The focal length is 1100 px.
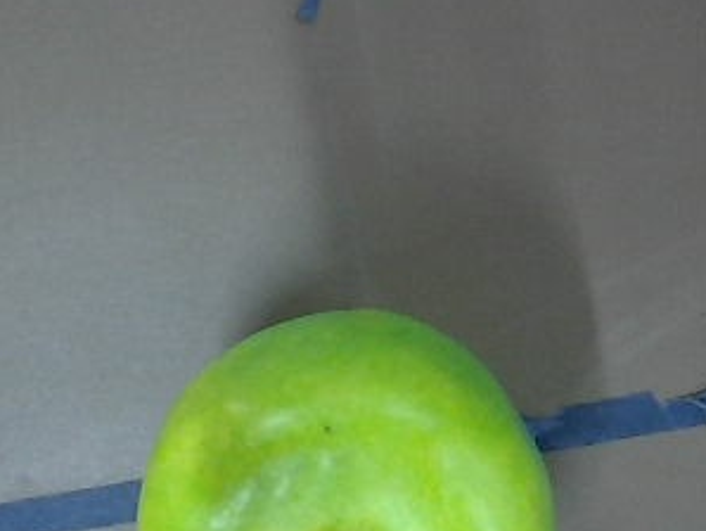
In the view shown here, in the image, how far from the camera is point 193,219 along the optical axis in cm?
24.2

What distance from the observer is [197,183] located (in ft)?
0.79

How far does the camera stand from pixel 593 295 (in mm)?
243

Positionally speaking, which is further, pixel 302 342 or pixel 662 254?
pixel 662 254

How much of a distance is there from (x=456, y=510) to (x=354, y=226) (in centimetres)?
7.4

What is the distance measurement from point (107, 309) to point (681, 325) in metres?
0.13

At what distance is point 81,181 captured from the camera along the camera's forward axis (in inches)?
9.47

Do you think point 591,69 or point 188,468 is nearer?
point 188,468

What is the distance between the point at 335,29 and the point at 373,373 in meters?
0.08

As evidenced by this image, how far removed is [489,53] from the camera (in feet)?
0.77

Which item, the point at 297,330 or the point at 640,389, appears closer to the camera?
the point at 297,330

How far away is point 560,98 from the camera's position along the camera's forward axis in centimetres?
23.7

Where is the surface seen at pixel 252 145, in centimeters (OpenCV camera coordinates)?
(-2.2, -2.6, 23.9)

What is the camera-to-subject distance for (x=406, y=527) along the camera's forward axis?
191 millimetres

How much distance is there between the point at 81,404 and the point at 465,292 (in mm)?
91

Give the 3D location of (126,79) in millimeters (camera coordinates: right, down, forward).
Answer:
(-49, -40, 237)

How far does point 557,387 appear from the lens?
0.25 m

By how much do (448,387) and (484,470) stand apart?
0.052 feet

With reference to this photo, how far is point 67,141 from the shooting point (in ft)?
0.79

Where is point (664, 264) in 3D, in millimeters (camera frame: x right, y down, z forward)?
(67, 0, 242)

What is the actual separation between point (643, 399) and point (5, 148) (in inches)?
5.95
